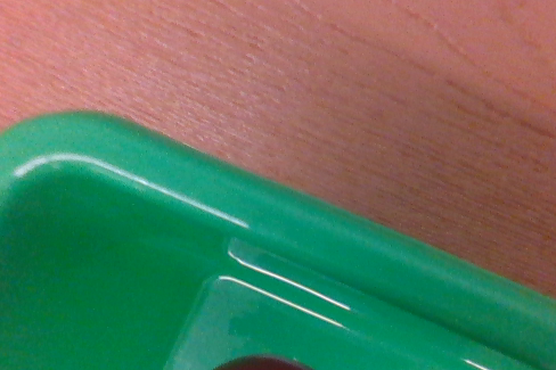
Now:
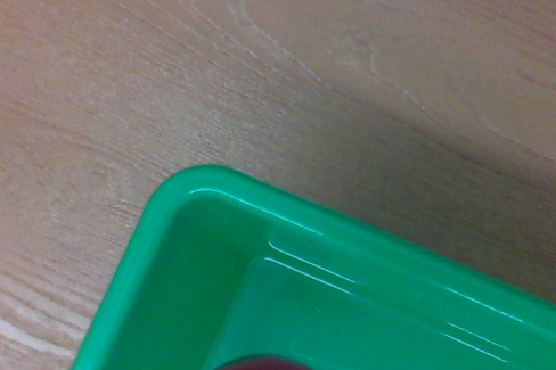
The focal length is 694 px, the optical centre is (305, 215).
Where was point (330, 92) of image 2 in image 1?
[323, 28]
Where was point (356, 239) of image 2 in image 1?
[367, 259]
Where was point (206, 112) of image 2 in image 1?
[137, 57]
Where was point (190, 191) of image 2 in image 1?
[40, 164]
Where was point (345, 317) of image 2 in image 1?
[345, 364]
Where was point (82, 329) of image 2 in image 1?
out of view
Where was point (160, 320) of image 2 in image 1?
out of view
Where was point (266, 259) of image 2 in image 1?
[225, 277]
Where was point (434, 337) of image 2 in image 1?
out of view
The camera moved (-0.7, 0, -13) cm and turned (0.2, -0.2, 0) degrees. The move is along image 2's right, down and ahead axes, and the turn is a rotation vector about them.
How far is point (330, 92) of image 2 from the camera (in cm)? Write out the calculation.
In image 1: (323, 28)
Lens distortion: small
With the camera's turn undone = (323, 28) rotated by (-0.2, 0.2, 0) degrees = (325, 31)
Disparity in y = 31 - 92 = -61 px
Pixels from centre = 31 - 215 = -184 px
Depth = (focal length * move down - pixels from centre * move ahead) / disparity = (694 * 0 - (-184) * (-13)) / (-61) = (0 - 2392) / (-61) = -2392 / (-61) = 39.2 cm
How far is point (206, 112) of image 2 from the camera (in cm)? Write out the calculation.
In image 1: (137, 57)
Lens distortion: small
With the camera's turn undone = (137, 57) rotated by (-0.2, 0.2, 0) degrees = (140, 60)
Disparity in x = 140 - 206 = -66 px
Pixels from centre = 140 - 305 = -165 px
Depth = (focal length * move right - pixels from centre * move ahead) / disparity = (694 * (-0.7) - (-165) * (-13)) / (-66) = (-485.8 - 2145) / (-66) = -2630.8 / (-66) = 39.9 cm
